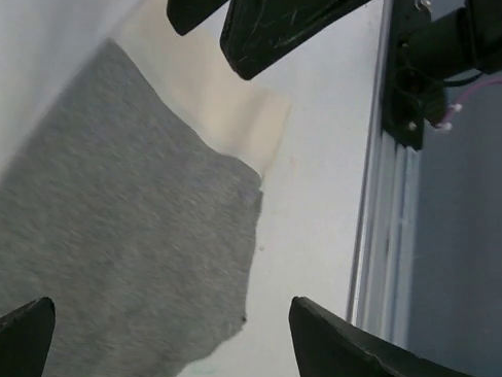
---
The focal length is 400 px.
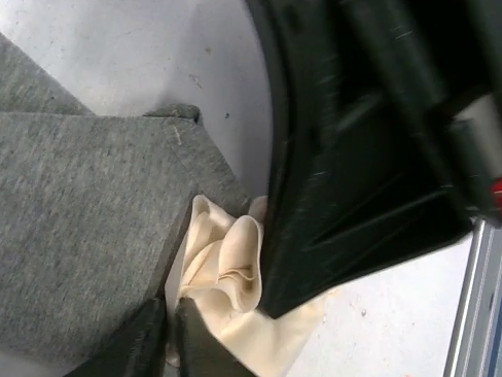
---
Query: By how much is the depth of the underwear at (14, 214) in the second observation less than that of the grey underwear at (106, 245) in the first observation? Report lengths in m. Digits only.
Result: 0.103
